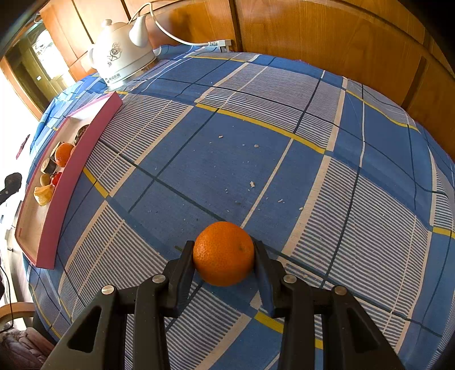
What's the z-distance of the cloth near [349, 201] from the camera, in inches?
~5.0in
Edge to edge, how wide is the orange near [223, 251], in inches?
~1.5in
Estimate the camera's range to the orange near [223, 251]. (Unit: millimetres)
~96mm
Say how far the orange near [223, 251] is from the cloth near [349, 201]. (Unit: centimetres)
~11.9cm
